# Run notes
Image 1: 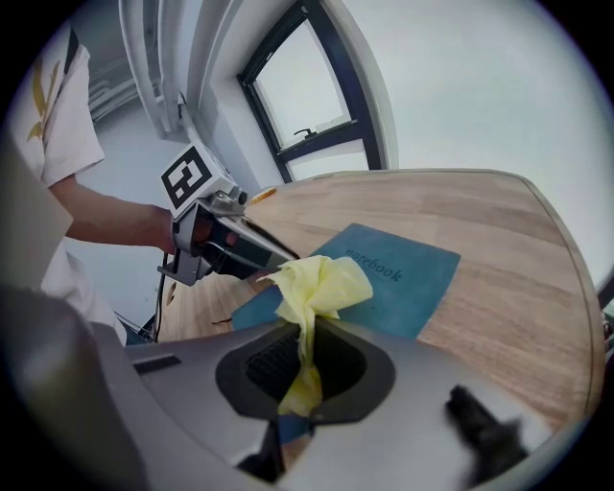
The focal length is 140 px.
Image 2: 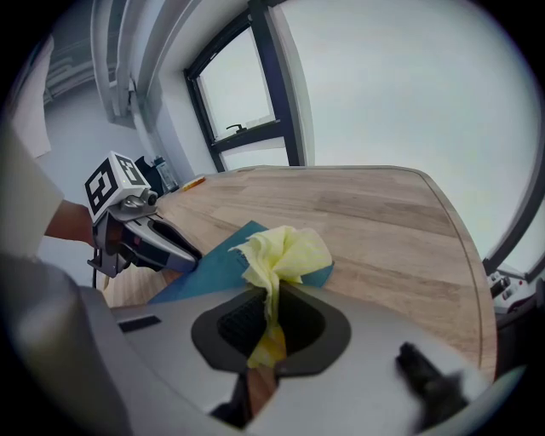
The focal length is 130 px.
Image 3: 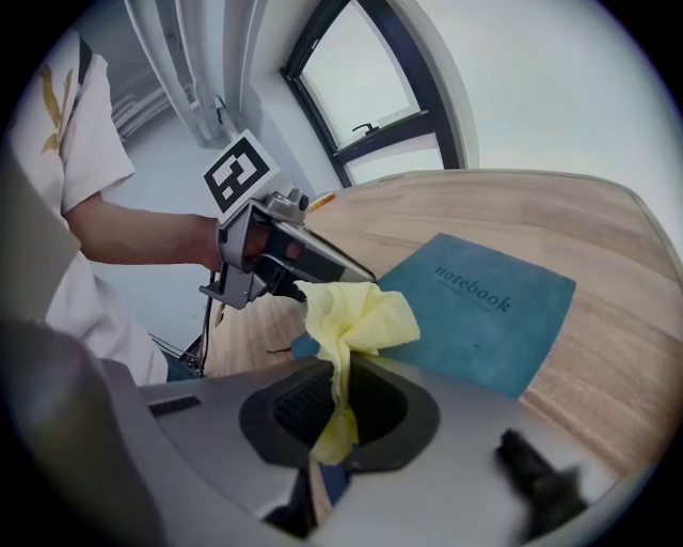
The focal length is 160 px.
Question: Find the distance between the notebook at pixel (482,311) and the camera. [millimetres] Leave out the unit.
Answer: 93

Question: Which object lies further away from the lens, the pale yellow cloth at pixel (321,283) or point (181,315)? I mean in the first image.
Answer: point (181,315)

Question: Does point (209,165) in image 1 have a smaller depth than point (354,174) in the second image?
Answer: Yes

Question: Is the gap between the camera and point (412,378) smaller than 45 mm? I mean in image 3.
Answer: No

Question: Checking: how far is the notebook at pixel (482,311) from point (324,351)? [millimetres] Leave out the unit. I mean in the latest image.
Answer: 111

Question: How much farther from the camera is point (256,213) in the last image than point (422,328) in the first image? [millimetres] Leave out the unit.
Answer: 38

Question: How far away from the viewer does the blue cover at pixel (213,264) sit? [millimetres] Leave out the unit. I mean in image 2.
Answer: 158

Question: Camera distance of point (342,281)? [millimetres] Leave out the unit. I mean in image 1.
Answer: 110

